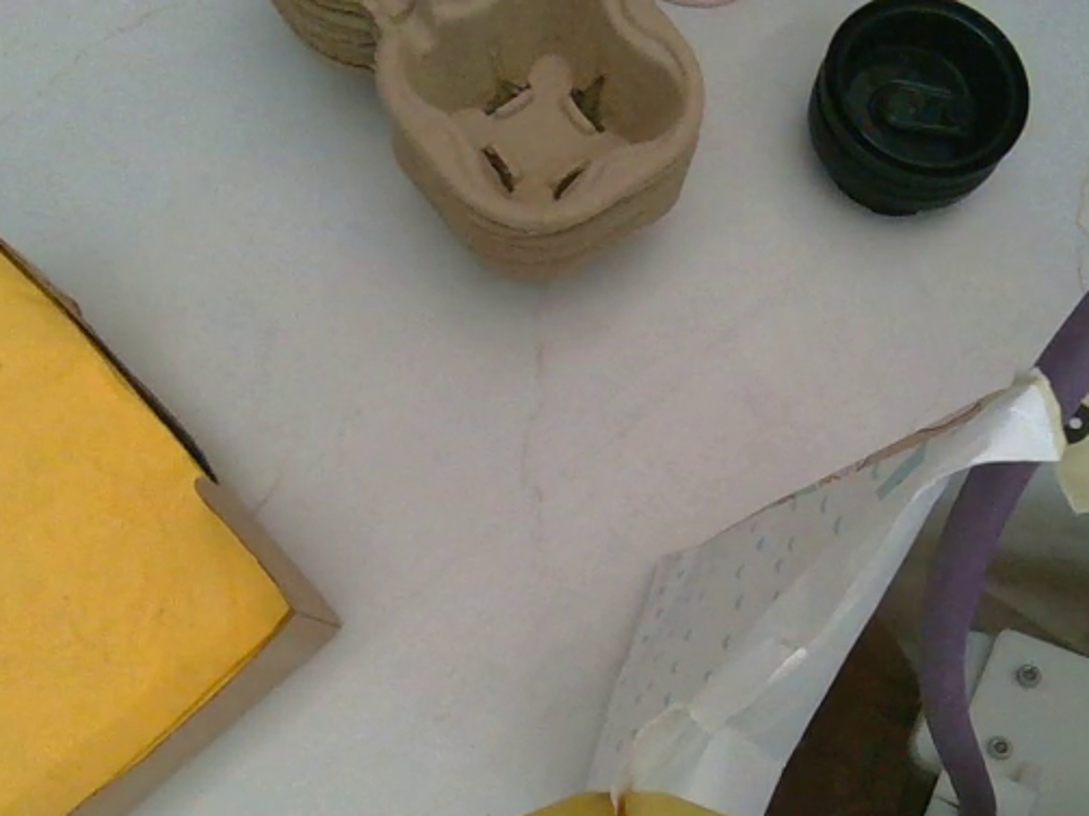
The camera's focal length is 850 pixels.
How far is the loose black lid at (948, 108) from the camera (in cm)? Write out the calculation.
Actual size ≈ 9.4 cm
Edges: (810, 108), (1029, 108)
Apparent size = 1029 - 810 = 219 px
Distance = focal length * actual size / apparent size = 850 * 9.4 / 219 = 36.5 cm
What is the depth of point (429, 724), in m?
0.336
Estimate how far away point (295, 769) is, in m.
0.329
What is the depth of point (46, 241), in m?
0.365
